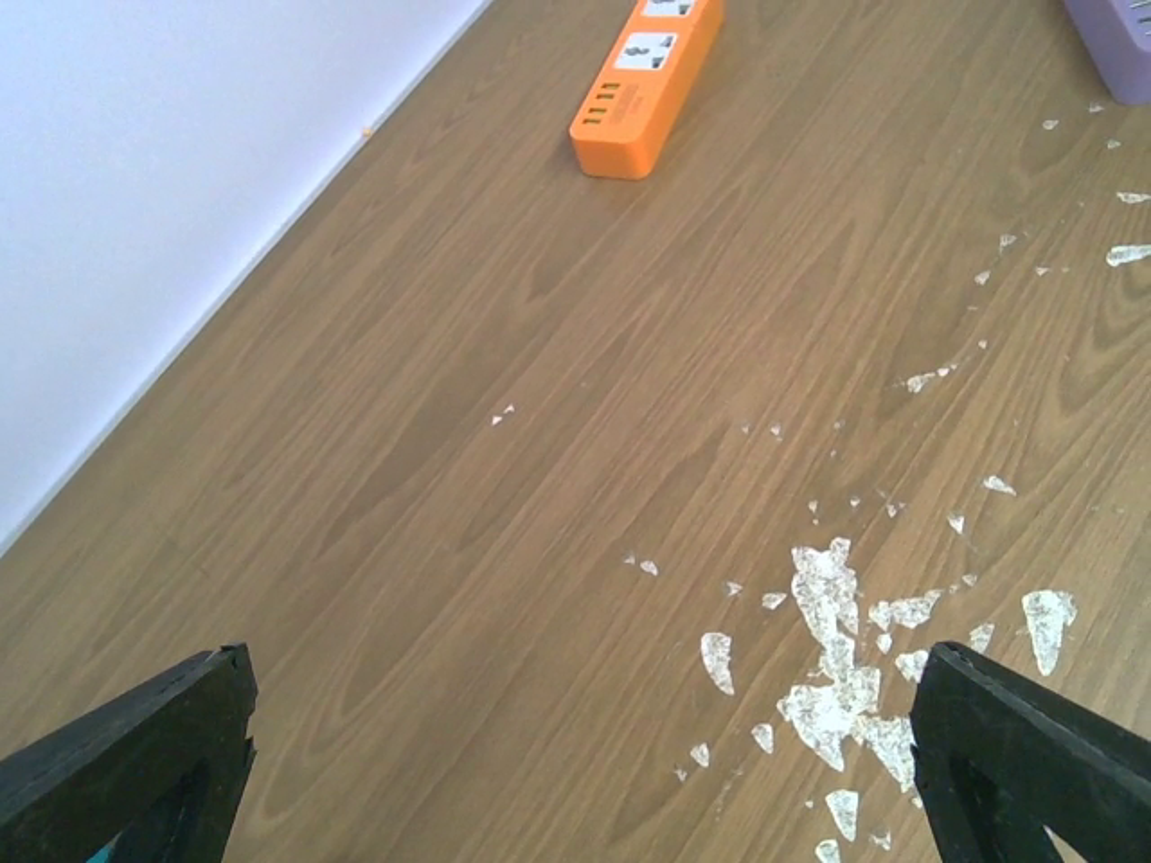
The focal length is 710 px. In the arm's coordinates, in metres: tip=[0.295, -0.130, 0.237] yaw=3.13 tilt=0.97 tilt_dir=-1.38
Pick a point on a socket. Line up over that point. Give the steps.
Socket: pixel (621, 126)
Going straight down, the gripper lands at: (738, 773)
Offset right in the image ≈ -0.022 m
Offset up in the image ≈ 0.352 m
Image right, in the arm's axes = (cos(yaw), sin(yaw)) = (cos(3.13), sin(3.13)) = (-1.000, 0.012)
Image up, in the arm's axes = (-sin(yaw), cos(yaw)) = (-0.012, -1.000)
Move = offset right × image right + offset up × image up = -0.022 × (-1.000, 0.012) + 0.352 × (-0.012, -1.000) = (0.018, -0.352) m
New position = tip + move = (0.295, -0.130) + (0.018, -0.352) = (0.313, -0.482) m
Length of the move = √(0.018² + (-0.352)²) = 0.352 m
Lined up before the move (within 0.02 m)? 0.352 ≥ 0.02, so no
